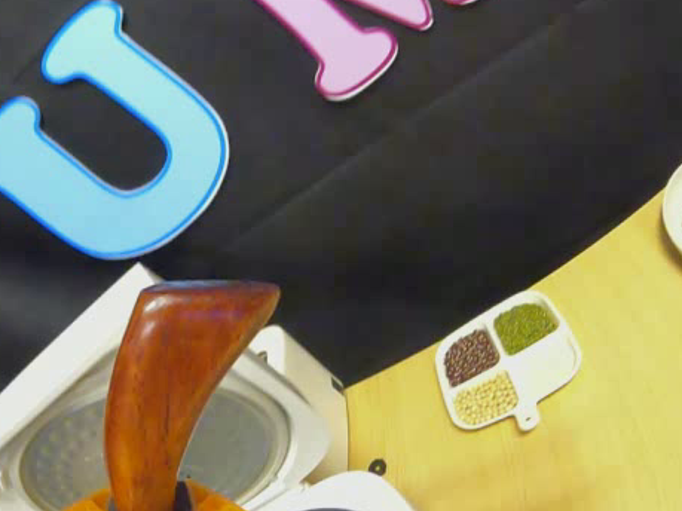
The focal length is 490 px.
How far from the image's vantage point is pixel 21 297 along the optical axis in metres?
0.54

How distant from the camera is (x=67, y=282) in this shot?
569 millimetres

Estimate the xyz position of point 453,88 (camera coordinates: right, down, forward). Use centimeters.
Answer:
(15.8, -22.6, 55.5)

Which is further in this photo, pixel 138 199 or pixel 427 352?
pixel 427 352

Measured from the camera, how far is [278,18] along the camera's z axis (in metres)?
0.49

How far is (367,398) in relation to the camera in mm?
637

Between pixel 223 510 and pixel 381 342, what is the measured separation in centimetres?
62.6

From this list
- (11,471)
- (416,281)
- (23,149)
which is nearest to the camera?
(11,471)

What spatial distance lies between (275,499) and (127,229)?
42.2 centimetres

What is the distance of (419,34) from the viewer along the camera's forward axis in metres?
0.52

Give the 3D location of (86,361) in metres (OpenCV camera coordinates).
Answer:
(-0.130, 0.065, 0.218)

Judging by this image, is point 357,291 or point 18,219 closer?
point 18,219

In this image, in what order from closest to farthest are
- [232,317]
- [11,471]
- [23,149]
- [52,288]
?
[232,317] → [11,471] → [23,149] → [52,288]

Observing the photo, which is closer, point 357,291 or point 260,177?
point 260,177

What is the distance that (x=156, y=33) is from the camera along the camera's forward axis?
472 millimetres

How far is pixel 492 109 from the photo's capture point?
57.1cm

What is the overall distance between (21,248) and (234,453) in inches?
17.77

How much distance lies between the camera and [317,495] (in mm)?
330

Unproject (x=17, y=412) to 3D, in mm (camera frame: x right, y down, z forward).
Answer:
(-180, 107, 216)

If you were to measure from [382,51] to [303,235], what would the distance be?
0.933 feet

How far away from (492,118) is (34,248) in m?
0.64

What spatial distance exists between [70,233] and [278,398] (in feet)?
1.39

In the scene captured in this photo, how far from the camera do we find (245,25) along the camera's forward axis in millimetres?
489
